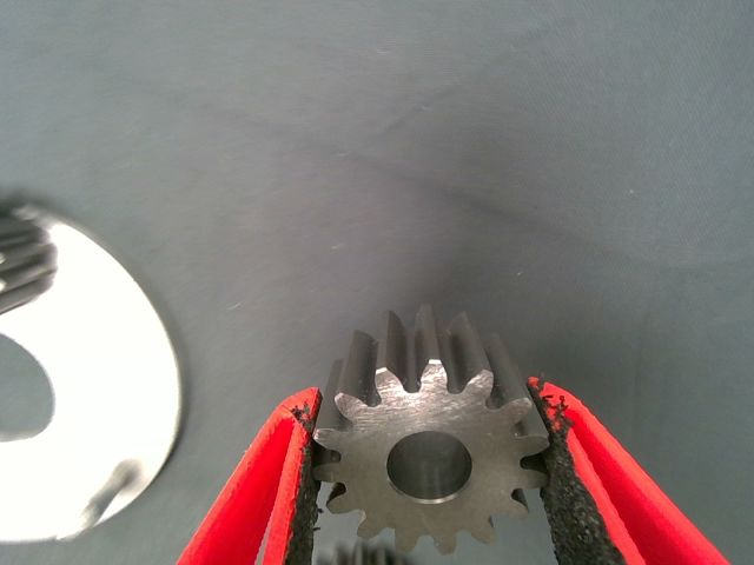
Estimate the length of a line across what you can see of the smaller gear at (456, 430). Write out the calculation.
Actual span ≈ 3.9 cm
Endpoints: (317, 426), (546, 433)
Apparent span = √((546 − 317)² + (433 − 426)²) = 229 px
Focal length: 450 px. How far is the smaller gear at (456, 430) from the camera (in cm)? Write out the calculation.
Depth = focal length × actual span / apparent span = 450 × 3.9 / 229 = 7.7 cm
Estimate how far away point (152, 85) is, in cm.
14.3
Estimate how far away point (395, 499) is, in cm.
8.1
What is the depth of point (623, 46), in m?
0.149
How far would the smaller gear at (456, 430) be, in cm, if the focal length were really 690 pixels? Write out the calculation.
Depth = focal length × actual span / apparent span = 690 × 3.9 / 229 = 11.8 cm
